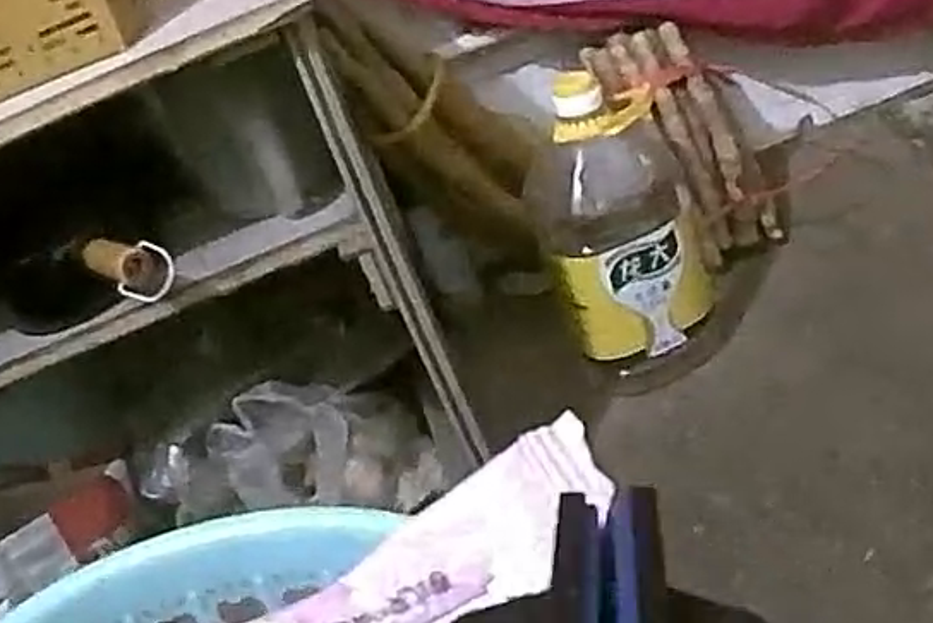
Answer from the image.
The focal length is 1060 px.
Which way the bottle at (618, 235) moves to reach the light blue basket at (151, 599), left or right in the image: left.
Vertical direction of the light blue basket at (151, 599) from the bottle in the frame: down
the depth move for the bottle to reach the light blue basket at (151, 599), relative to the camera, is closer
